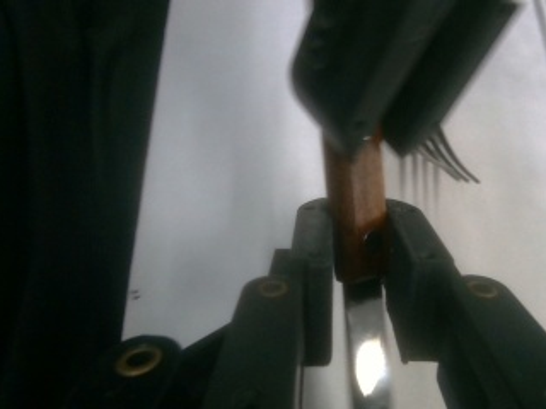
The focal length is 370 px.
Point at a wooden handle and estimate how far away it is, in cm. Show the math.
Location: (355, 179)
Edges: (329, 209), (384, 205)
Size in the image = √((384 − 329)² + (209 − 205)²) = 55 px
Physical size ≈ 1.2 cm
Distance from the camera = focal length × physical size ÷ size in the image = 370 × 1.2 ÷ 55 = 8.1 cm
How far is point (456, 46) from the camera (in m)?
0.077
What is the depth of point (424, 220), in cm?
8.4
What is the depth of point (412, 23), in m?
0.061
